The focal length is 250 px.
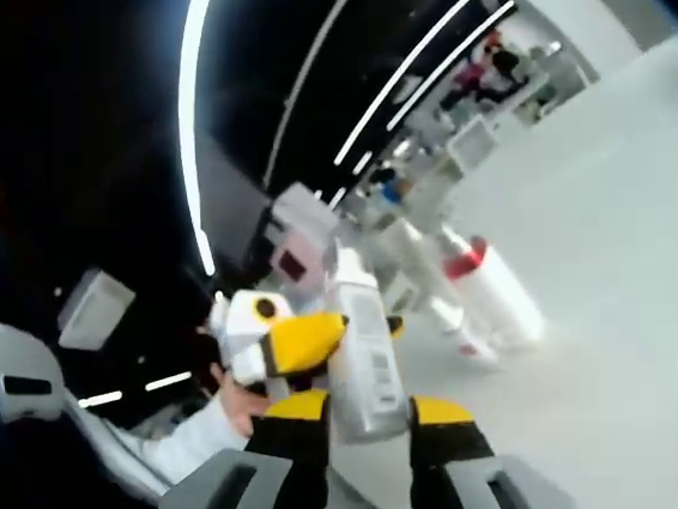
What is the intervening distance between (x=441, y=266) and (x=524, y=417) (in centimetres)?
16.1

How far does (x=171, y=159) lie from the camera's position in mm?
1964

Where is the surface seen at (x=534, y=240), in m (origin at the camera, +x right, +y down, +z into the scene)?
(0.296, -0.030, 0.306)

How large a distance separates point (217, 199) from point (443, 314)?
2.988 ft

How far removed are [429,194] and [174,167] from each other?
273.7cm

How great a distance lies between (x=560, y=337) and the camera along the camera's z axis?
0.165 metres

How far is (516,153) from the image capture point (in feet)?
2.094

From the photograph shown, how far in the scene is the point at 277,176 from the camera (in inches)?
167.36

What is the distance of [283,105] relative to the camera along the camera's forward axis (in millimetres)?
2793

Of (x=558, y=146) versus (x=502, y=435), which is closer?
(x=502, y=435)

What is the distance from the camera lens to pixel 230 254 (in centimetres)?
109.9

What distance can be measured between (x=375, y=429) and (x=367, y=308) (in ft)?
0.198

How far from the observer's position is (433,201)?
2.720 m

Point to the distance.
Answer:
[503,62]

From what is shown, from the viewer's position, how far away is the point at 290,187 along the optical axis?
4.626 metres

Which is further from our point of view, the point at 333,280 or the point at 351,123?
the point at 351,123

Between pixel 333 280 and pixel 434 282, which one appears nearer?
pixel 333 280

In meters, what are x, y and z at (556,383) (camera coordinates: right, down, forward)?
(0.182, 0.106, 0.135)
